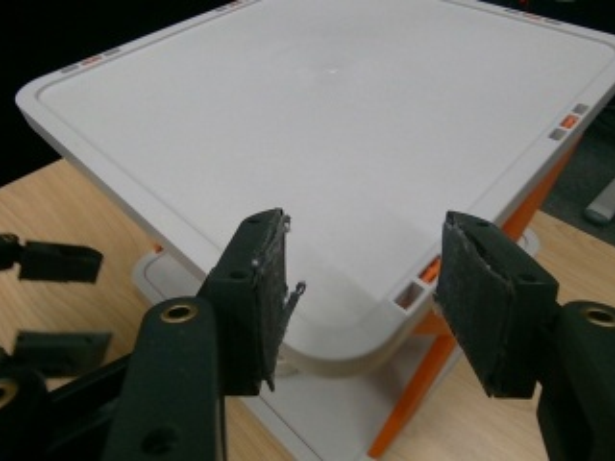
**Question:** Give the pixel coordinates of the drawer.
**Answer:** not visible

**Question:** Estimate the camera's range to point <612, 145>. Use inches. Leave out the unit.
**Answer:** 53.9

**Question:** Estimate depth: point <485, 27>. Use inches. Leave out the unit.
**Answer:** 9.9

**Question:** Give the pixel coordinates of the top panel.
**Answer:** <327, 123>

